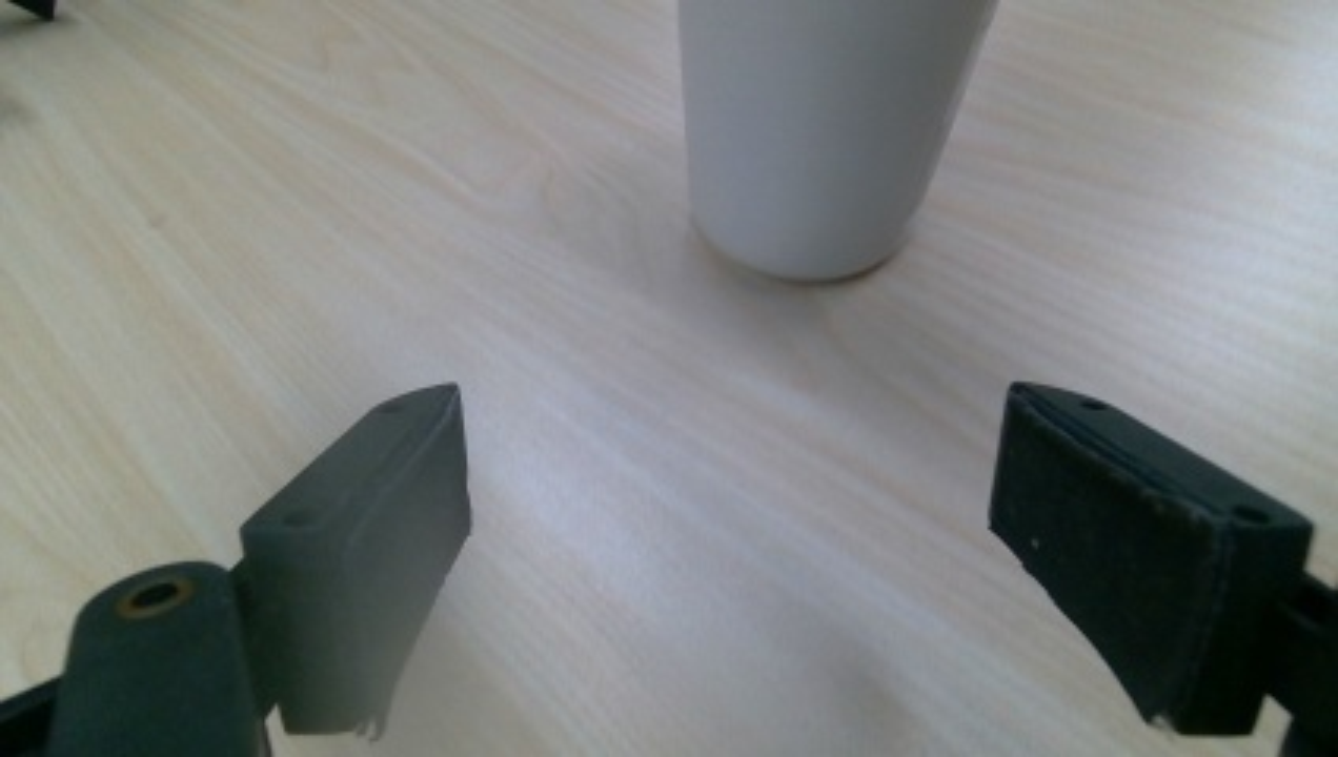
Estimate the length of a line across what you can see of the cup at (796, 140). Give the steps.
Real size ≈ 6.5 cm
Endpoints: (686, 140), (945, 140)
Size in pixels = 945 - 686 = 259 px
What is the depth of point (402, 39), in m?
0.29
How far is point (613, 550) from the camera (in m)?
0.16
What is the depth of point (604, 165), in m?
0.24
